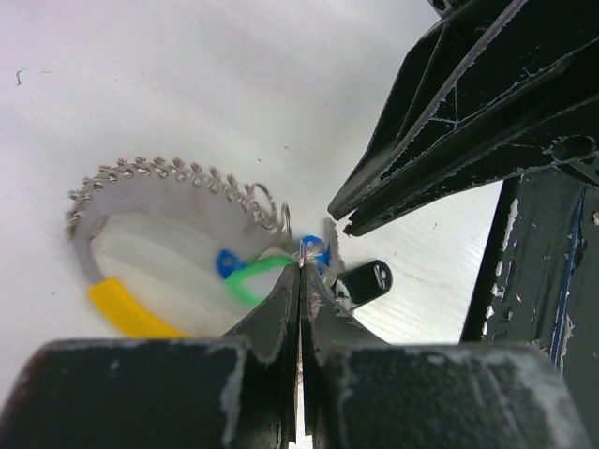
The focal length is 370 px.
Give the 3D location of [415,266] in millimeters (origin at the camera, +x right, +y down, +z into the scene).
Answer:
(77, 28, 242)

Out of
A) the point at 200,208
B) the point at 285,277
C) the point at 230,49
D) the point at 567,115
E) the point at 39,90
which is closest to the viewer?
the point at 567,115

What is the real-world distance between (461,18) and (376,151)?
52mm

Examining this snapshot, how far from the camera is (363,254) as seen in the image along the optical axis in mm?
232

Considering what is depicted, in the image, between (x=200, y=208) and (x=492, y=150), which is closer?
(x=492, y=150)

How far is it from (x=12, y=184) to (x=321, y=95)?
18.7 cm

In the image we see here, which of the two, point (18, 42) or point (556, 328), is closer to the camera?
point (18, 42)

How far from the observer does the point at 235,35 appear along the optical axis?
243 millimetres

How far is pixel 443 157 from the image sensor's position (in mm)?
118

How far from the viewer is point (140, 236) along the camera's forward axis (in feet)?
0.643

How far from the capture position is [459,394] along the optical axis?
0.030 meters

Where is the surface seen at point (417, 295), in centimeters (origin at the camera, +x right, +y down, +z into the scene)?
(7.7, 4.7, 23.7)

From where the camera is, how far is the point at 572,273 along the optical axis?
274 mm

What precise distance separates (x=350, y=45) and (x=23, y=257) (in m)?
0.245

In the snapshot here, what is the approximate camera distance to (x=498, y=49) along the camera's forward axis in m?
0.090

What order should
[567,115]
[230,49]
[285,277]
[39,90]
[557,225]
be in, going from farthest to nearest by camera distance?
[557,225] → [230,49] → [39,90] → [285,277] → [567,115]

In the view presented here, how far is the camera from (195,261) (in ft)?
0.659

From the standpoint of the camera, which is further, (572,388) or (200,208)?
(572,388)

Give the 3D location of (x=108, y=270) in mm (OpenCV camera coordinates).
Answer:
(-98, 24, 188)

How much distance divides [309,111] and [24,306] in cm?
19.3

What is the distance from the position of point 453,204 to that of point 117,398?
267 mm

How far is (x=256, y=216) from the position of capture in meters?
0.173

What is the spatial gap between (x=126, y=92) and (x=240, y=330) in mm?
186
